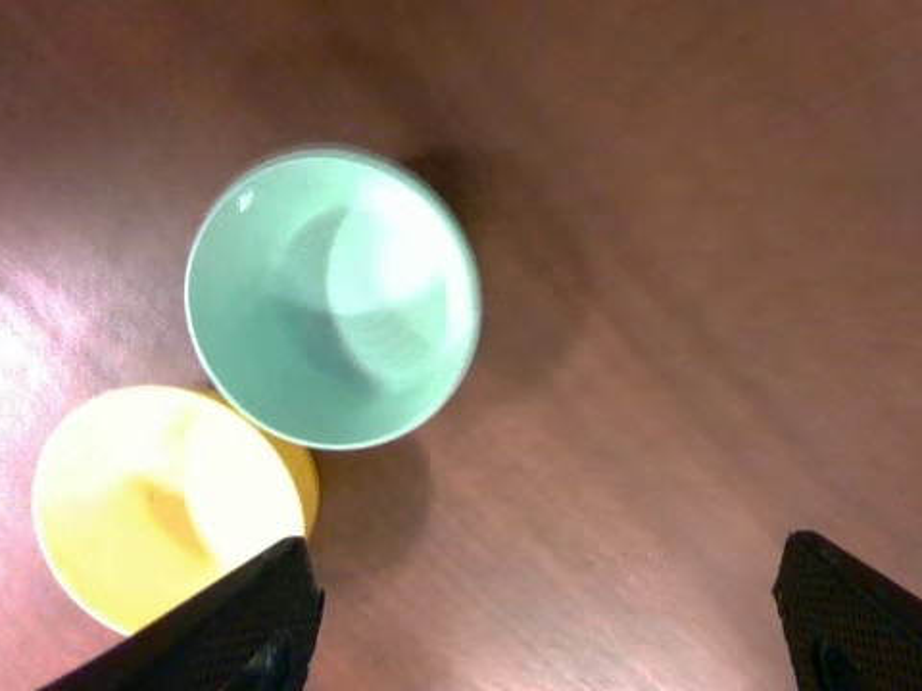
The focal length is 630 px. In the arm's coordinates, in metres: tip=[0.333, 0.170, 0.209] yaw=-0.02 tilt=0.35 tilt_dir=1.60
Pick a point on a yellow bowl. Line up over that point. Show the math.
Yellow bowl: pixel (171, 490)
Where the gripper would land: (560, 369)
Gap right in the image ≈ -0.202 m
Gap up in the image ≈ -0.067 m
Image right, in the arm's axes = (cos(yaw), sin(yaw)) = (cos(-0.02), sin(-0.02)) = (1.000, -0.020)
Image up, in the arm's axes = (-sin(yaw), cos(yaw)) = (0.020, 1.000)
Move = gap right · image right + gap up · image up = -0.202 · (1.000, -0.020) + (-0.067) · (0.020, 1.000) = (-0.203, -0.063) m
Target = tip + move = (0.333, 0.170) + (-0.203, -0.063) = (0.130, 0.107) m
Length of the move = √((-0.203)² + (-0.063)²) = 0.213 m
Already lined up (within 0.02 m)? 0.213 ≥ 0.02, so no
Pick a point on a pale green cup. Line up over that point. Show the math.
Pale green cup: pixel (333, 288)
Where the gripper would land: (560, 369)
Gap right in the image ≈ -0.112 m
Gap up in the image ≈ 0.038 m
Image right, in the arm's axes = (cos(yaw), sin(yaw)) = (cos(-0.02), sin(-0.02)) = (1.000, -0.020)
Image up, in the arm's axes = (-sin(yaw), cos(yaw)) = (0.020, 1.000)
Move = gap right · image right + gap up · image up = -0.112 · (1.000, -0.020) + 0.038 · (0.020, 1.000) = (-0.111, 0.040) m
Target = tip + move = (0.333, 0.170) + (-0.111, 0.040) = (0.222, 0.210) m
Length of the move = √((-0.111)² + 0.040²) = 0.118 m
Already lined up (within 0.02 m)? 0.118 ≥ 0.02, so no
